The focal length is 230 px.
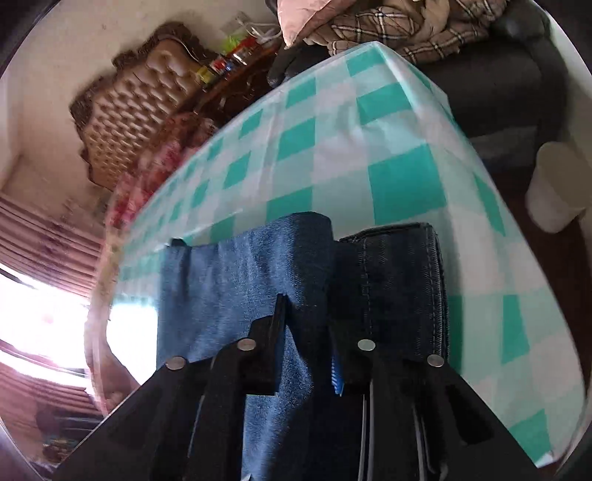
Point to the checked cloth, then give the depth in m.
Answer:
(370,155), 0.177 m

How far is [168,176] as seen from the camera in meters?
1.04

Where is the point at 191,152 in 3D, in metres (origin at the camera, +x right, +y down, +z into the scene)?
(-0.545, -0.471, 1.004)

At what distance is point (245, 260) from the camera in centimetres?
16.3

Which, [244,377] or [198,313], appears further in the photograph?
[198,313]

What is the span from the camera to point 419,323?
96 millimetres

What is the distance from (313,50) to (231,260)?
0.55 m

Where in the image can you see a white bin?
(555, 184)

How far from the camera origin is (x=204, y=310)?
190mm

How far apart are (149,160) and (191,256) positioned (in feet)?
4.41

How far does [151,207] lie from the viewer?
0.68m

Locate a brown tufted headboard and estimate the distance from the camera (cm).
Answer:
(129,107), 112.3 cm

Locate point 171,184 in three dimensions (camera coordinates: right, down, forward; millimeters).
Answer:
(-369, -177, 572)

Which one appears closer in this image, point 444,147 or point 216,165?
point 444,147

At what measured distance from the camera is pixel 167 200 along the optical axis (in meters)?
0.54

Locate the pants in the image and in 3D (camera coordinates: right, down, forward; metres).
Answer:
(236, 281), at (-0.047, 0.027, 0.169)

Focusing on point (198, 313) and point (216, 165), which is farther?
point (216, 165)

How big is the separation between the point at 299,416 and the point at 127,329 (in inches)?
27.06

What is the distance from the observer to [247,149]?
1.062 feet

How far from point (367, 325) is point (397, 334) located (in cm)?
1.7

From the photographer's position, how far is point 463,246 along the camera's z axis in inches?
4.40
